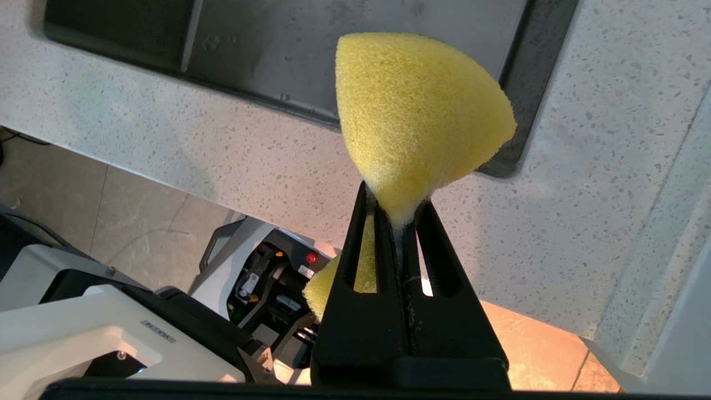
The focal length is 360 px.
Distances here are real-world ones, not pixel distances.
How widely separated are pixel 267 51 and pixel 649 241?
0.532 meters

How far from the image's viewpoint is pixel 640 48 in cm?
26.4

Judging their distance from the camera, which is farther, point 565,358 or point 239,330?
point 565,358

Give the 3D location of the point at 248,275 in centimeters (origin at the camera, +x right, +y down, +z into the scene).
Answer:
(-32.7, 22.6, 109.0)

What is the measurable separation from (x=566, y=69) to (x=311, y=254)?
0.833 m

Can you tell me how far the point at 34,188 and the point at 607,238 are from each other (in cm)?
202.2

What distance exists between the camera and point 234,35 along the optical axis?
1.842 feet

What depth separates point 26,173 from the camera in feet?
5.013

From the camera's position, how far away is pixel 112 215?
4.810 feet

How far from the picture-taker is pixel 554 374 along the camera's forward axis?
3.819 feet

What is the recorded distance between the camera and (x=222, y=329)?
490 mm

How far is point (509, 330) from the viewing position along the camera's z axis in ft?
3.882

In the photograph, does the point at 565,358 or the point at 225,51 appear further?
the point at 565,358

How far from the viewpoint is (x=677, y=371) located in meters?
0.232

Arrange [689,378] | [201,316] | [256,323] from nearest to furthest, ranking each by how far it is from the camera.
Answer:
1. [689,378]
2. [201,316]
3. [256,323]

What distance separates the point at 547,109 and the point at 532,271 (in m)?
0.133

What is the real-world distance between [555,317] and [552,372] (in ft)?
3.589

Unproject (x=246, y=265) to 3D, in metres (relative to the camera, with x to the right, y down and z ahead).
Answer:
(-0.332, 0.193, 1.083)

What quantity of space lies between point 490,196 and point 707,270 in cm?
14.7

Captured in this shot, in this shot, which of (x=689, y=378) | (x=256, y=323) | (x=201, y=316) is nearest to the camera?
(x=689, y=378)

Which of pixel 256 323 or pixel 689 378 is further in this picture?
pixel 256 323

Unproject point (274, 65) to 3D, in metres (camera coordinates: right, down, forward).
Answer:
(-0.128, -0.213, 0.560)

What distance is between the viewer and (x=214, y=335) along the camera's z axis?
1.441ft
